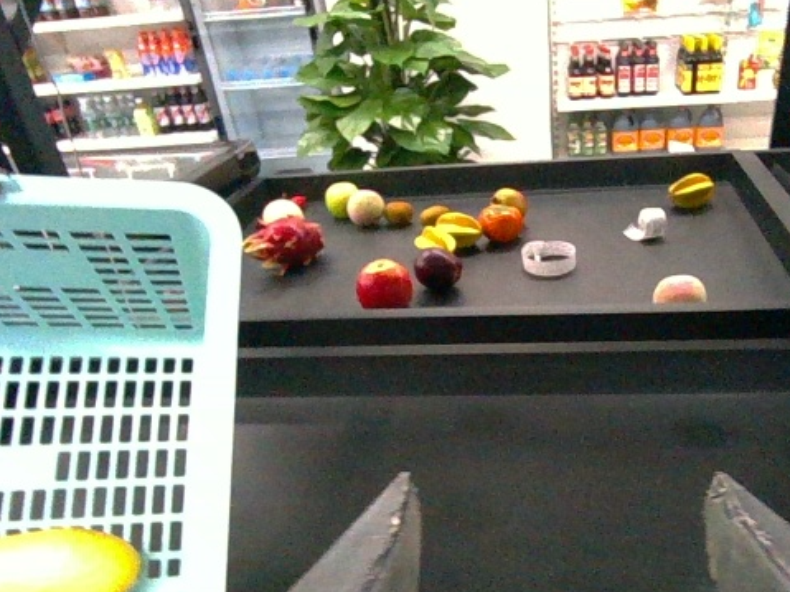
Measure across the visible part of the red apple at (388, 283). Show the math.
True size: about 9.0 cm
Endpoints: (357, 283), (411, 283)
Size in pixels = 411 - 357 = 54 px
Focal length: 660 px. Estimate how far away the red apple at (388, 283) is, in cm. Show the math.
Distance = focal length * true size / size in pixels = 660 * 9.0 / 54 = 110.0 cm
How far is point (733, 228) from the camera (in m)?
1.292
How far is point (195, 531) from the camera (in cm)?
33.1
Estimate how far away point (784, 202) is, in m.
1.237
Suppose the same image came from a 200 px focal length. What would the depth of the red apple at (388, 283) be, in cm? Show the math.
Distance = focal length * true size / size in pixels = 200 * 9.0 / 54 = 33.3 cm
